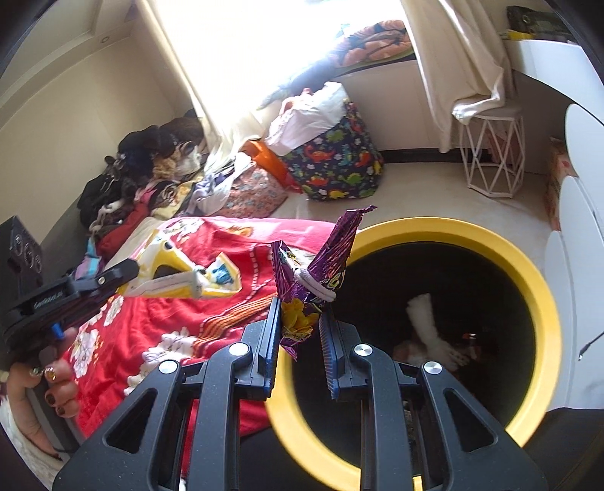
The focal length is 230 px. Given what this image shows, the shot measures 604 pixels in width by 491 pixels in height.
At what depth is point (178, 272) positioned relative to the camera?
0.599 feet

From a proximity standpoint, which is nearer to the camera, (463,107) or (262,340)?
(262,340)

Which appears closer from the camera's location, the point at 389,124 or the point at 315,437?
the point at 315,437

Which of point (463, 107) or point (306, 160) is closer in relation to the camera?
point (463, 107)

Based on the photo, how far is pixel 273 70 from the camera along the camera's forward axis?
4.599ft

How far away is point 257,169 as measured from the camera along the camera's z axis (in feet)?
4.972

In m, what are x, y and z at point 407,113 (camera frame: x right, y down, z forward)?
(0.602, -0.754, 1.042)

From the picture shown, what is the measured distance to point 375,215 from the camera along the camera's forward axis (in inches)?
43.58

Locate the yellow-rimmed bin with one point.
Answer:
[536, 287]

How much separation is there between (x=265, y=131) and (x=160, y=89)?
170.2 centimetres

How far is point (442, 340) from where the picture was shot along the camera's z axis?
10.01 inches

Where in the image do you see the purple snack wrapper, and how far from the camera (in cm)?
(317, 264), 9.8 cm

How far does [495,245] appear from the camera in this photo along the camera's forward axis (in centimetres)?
17.2

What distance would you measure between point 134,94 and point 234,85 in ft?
4.729

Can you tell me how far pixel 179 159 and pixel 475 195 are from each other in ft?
6.386

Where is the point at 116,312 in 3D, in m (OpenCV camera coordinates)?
(-0.510, 0.178, 0.473)

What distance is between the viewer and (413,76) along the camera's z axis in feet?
2.792

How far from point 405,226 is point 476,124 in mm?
951

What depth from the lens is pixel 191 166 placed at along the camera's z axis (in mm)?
1592
